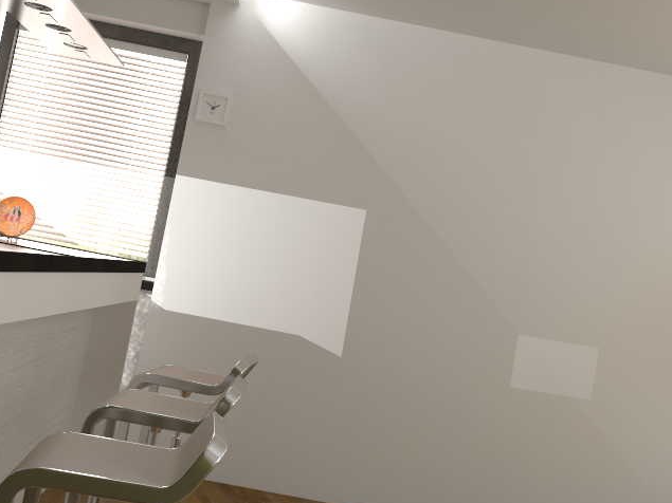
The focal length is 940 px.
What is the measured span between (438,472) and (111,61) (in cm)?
287

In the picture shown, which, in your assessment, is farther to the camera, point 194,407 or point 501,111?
point 501,111

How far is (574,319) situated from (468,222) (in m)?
0.81

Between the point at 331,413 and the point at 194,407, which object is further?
the point at 331,413

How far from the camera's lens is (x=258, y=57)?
5309 mm

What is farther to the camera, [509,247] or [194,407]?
[509,247]

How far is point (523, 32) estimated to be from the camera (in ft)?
16.8

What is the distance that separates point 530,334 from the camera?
5.35m

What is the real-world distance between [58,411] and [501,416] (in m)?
2.43

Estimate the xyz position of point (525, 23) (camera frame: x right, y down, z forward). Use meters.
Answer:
(1.01, -1.21, 4.97)

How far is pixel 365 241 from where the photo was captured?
532cm

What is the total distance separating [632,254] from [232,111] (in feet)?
7.94

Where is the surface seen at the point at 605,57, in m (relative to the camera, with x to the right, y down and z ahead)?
(1.53, -1.10, 5.31)

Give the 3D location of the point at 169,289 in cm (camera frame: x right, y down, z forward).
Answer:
(-93, 21, 526)

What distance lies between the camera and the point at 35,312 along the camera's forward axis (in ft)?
9.23

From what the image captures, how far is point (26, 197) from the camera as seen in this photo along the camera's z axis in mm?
5534

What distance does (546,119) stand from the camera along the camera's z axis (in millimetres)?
5381

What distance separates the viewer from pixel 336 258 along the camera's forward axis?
530 cm

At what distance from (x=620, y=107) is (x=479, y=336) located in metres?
1.55

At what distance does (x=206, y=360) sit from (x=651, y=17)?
293 centimetres

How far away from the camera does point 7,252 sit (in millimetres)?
2406
